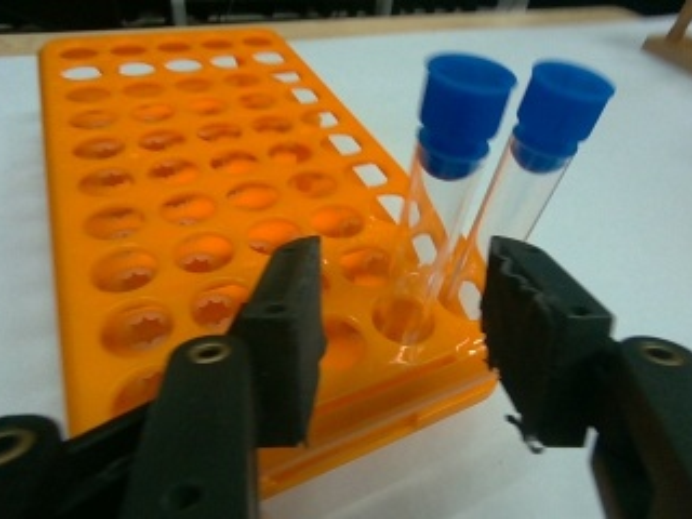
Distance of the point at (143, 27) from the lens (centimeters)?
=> ~189.4 centimeters
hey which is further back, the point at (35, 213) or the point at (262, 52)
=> the point at (262, 52)
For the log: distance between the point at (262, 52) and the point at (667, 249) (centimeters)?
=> ~24.6 centimeters
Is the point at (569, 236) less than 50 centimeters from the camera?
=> yes
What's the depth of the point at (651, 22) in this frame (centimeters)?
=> ~56.3 centimeters
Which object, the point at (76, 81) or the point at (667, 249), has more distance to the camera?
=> the point at (667, 249)
